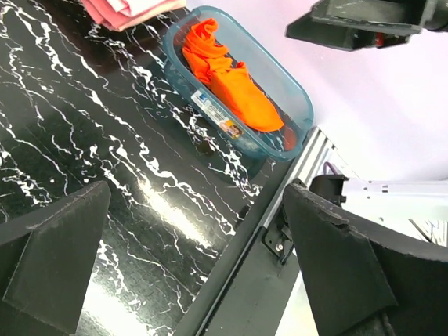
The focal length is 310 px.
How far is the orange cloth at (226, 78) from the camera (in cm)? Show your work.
True span: about 28.0 cm
Endpoints: (191, 27), (262, 132)
Apparent span = sqrt((262 - 191)^2 + (132 - 27)^2) = 127 px
Depth = focal length * true span / apparent span = 310 * 28.0 / 127 = 68.3 cm
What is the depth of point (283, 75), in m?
0.745
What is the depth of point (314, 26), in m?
0.335
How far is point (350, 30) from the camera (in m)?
0.333
